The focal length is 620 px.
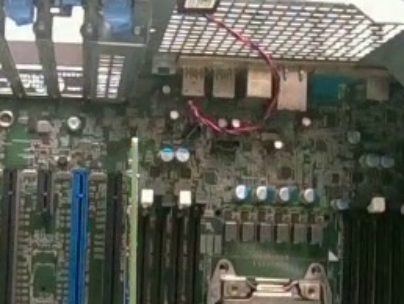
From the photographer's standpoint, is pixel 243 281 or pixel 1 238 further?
pixel 243 281

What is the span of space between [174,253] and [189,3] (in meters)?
0.164

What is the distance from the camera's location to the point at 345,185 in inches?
15.47

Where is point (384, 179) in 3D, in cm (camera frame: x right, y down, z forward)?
(10.9, 1.8, 39.7)

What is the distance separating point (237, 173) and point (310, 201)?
4.6 centimetres

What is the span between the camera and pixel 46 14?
264 mm

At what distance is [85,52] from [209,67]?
4.16 inches

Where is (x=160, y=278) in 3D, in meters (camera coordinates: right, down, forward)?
(-0.024, 0.074, 0.360)

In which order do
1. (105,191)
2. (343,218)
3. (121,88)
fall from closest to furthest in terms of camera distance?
1. (121,88)
2. (105,191)
3. (343,218)

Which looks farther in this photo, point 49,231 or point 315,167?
point 315,167

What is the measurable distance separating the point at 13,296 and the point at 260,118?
18.3cm

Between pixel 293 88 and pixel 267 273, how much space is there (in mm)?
108

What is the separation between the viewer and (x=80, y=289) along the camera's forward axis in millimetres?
346

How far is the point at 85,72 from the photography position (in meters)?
0.312

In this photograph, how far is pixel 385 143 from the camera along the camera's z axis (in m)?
0.402

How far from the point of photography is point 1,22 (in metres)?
0.260

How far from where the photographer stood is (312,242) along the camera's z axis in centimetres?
37.8

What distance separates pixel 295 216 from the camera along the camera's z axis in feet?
1.258

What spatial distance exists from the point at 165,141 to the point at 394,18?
6.10 inches

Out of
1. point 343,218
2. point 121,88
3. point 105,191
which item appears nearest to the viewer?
point 121,88

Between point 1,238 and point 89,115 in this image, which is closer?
point 1,238

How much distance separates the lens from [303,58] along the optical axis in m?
0.360

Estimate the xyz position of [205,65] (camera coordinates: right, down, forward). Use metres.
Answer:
(0.001, -0.049, 0.365)
